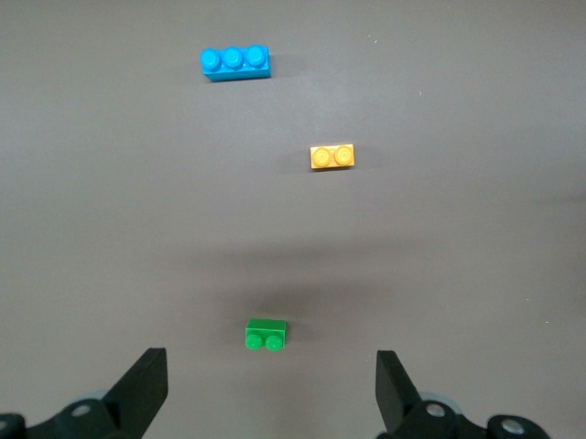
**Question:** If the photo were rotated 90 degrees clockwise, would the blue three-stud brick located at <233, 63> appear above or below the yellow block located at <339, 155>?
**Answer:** above

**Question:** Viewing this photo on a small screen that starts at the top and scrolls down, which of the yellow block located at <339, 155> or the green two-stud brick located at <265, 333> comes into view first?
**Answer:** the yellow block

